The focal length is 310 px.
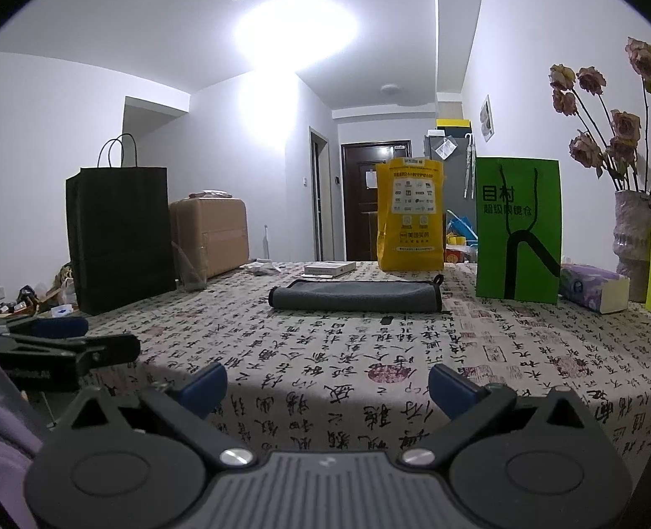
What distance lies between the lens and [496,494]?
37mm

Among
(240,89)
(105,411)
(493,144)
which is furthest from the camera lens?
(240,89)

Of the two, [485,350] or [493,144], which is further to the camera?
[493,144]

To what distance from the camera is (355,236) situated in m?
5.125

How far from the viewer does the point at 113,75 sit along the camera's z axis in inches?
84.15

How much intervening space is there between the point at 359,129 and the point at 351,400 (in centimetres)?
522.3

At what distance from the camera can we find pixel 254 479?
46 millimetres

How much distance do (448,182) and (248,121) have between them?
228.4cm

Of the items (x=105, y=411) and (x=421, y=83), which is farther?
(x=421, y=83)

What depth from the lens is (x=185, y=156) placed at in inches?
134.63

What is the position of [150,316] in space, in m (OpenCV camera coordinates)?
(-0.330, 0.092, 0.511)

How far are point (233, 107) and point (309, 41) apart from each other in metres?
1.164

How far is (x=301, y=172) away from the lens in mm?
3556

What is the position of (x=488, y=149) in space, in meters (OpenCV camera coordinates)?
(1.395, -1.032, 2.295)

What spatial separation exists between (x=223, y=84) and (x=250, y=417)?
3.914 meters

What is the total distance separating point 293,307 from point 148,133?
4.327 metres

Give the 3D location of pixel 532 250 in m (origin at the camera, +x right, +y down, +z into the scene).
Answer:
(0.375, -0.033, 0.475)

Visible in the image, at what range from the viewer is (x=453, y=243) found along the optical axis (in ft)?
8.576

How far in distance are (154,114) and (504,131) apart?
3.739 m

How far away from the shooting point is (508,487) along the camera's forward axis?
0.038 m

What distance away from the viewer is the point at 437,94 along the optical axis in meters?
3.459

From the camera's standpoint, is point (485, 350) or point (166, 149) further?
point (166, 149)

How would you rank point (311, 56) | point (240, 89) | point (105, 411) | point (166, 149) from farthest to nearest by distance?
point (166, 149)
point (240, 89)
point (311, 56)
point (105, 411)
